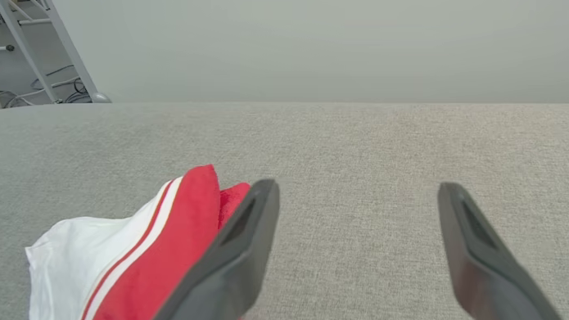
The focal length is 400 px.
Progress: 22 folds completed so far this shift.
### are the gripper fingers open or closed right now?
The fingers are open, with a clear gap between them.

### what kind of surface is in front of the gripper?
It's a plain grey surface with a fine, fabric-like texture.

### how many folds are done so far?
22 folds

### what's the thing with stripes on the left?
It looks like a piece of cloth, possibly a garment, in red and white.

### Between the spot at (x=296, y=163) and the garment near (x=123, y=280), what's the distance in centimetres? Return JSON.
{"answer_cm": 17.7}

